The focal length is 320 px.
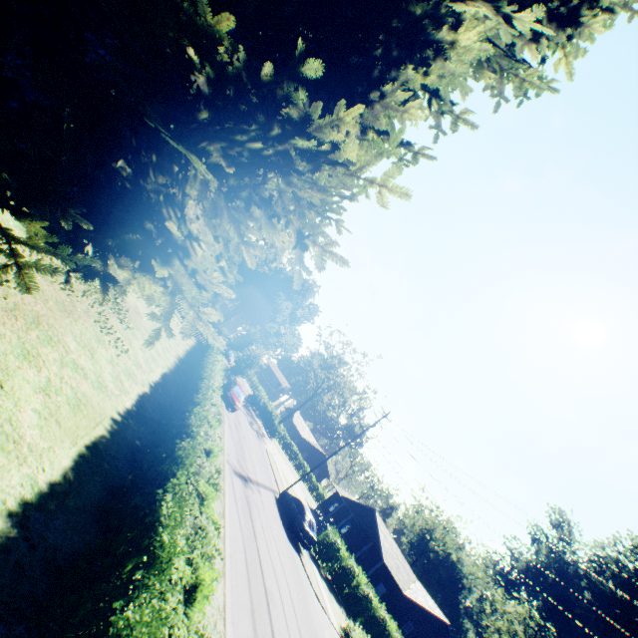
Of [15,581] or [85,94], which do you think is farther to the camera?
[85,94]

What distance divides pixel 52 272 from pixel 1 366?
3.93 m

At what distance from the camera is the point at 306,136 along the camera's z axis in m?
5.43

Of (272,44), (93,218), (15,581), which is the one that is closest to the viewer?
(15,581)

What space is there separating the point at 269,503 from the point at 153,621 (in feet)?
65.4

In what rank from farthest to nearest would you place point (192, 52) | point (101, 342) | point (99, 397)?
point (101, 342), point (99, 397), point (192, 52)

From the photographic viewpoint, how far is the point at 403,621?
3114 cm

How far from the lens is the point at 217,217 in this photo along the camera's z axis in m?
6.71

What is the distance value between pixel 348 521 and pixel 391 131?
48.1 metres

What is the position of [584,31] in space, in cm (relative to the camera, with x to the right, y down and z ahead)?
(699, -757, 840)

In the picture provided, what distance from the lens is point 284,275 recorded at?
79.6 metres

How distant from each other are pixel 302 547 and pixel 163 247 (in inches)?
910

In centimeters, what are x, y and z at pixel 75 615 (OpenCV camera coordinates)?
(-279, 339, 365)

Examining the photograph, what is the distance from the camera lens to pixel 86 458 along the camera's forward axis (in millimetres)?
6438

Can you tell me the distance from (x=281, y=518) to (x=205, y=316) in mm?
19981

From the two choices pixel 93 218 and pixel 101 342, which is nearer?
pixel 93 218

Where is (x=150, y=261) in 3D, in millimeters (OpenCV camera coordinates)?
(-3340, -1133, 6305)

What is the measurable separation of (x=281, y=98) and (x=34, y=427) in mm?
6917

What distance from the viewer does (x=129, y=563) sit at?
161 inches

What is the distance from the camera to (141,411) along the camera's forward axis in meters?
10.2

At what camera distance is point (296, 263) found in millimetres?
7320

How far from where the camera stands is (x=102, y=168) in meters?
6.08

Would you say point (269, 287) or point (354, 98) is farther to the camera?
point (269, 287)
